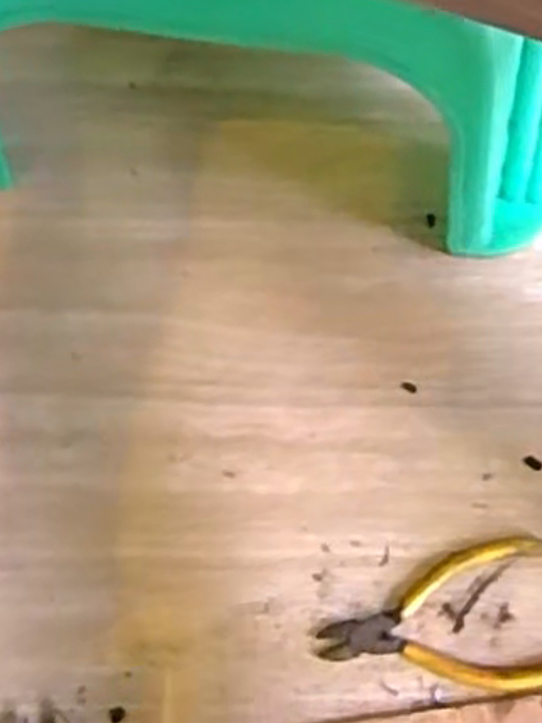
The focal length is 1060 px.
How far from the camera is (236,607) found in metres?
0.523

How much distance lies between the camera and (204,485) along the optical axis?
1.787 feet

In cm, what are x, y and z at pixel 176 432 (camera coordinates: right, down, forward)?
(-4.7, 3.6, 55.6)

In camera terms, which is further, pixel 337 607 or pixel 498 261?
pixel 498 261

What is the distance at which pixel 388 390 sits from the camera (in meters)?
0.558

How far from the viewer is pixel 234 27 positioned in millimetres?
453

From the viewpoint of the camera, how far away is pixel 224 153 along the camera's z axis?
2.013 feet

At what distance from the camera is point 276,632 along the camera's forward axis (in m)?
0.519

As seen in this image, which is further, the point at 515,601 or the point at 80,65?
the point at 80,65

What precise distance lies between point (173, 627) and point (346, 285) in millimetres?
196

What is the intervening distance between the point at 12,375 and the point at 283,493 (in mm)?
157

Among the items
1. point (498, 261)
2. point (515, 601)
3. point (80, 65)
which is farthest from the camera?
point (80, 65)

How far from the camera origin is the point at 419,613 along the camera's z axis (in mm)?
521

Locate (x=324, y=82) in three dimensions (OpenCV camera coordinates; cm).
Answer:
(3.2, -16.8, 62.8)

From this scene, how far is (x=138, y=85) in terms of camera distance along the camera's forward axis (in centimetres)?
63.0

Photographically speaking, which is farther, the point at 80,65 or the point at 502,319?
the point at 80,65

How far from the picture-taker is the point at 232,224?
23.34 inches

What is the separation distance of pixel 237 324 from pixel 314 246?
60 mm

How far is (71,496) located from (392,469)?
16.1 cm

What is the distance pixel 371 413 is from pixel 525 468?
3.30 inches

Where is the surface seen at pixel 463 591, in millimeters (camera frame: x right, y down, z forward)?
(95, 113, 523)

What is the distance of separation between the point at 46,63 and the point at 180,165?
0.113 m

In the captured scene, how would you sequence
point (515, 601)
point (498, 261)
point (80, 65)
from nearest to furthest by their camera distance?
1. point (515, 601)
2. point (498, 261)
3. point (80, 65)
